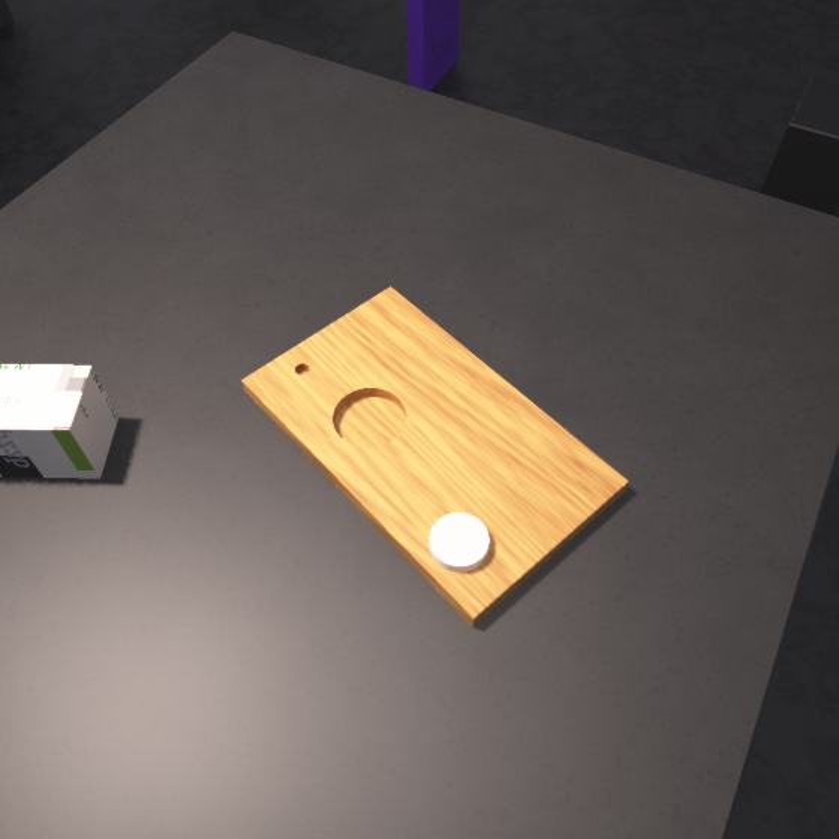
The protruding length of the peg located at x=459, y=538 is 0.7 centimetres.
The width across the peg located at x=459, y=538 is 3.1 centimetres.
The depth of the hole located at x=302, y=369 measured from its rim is 0.7 centimetres.
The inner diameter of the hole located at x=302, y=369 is 0.9 centimetres.
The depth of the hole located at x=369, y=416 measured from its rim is 0.9 centimetres.
